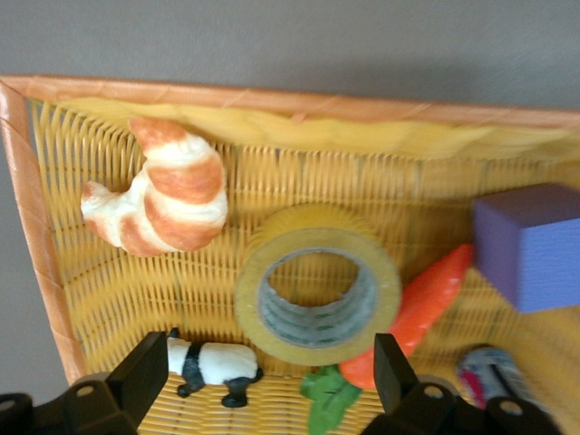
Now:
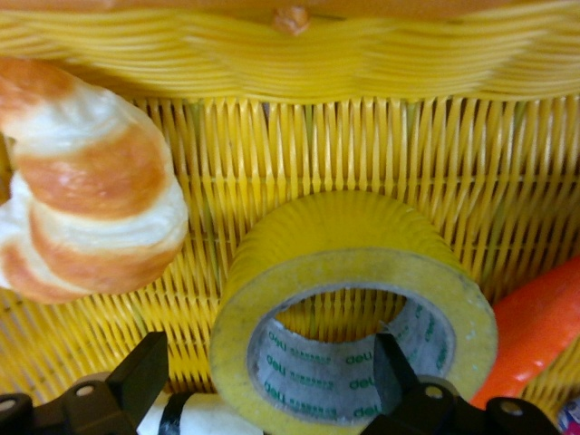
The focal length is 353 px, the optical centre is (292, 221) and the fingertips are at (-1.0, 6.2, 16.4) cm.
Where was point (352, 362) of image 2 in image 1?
[320, 317]
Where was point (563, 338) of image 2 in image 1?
[445, 299]
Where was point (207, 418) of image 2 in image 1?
[219, 354]
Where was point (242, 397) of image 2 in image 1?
[251, 322]
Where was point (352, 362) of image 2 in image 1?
[319, 317]
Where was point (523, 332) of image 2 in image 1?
[422, 296]
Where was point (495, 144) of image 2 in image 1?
[406, 182]
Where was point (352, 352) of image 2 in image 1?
[320, 312]
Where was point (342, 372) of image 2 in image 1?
[312, 322]
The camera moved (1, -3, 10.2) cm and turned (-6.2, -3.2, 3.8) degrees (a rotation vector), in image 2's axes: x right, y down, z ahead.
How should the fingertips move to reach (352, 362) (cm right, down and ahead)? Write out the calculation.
In image 1: (320, 317)
Lens distortion: small
With the camera's turn undone = (320, 317) rotated by (6.2, 3.2, -3.8) degrees = (344, 275)
Parallax in y = 275 − 362 = -87 px
Pixels from centre = 275 − 221 = 54 px
Depth = (focal length × move down − pixels from centre × move ahead) / parallax = (353 × (-3) − 54 × 10.2) / (-87) = (-1059 − 550.8) / (-87) = -1609.8 / (-87) = 18.5 cm
Right of the camera = (x − centre x) × depth / focal length = (352 − 292) × 18.5 / 353 = 3.1 cm
Down from the camera = (y − centre y) × depth / focal length = (362 − 221) × 18.5 / 353 = 7.4 cm
Offset = (right, down, depth) − fingertips = (3.1, 7.4, 18.5) − (-1.0, 6.2, 16.4) = (4.1, 1.2, 2.1) cm
Between the fingers? no
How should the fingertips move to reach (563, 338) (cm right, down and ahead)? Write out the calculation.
In image 1: (445, 299)
Lens distortion: small
With the camera's turn undone = (445, 299) rotated by (6.2, 3.2, -3.8) degrees = (470, 250)
Parallax in x = 470 − 563 = -93 px
Pixels from centre = 470 − 292 = 178 px
Depth = (focal length × move right − pixels from centre × move ahead) / parallax = (353 × 1 − 178 × 10.2) / (-93) = (353 − 1815.6) / (-93) = -1462.6 / (-93) = 15.7 cm
Right of the camera ≈ 12.2 cm
Down from the camera ≈ 5.3 cm
Offset = (right, down, depth) − fingertips = (12.2, 5.3, 15.7) − (-1.0, 6.2, 16.4) = (13.2, -0.9, -0.7) cm
Between the fingers? no
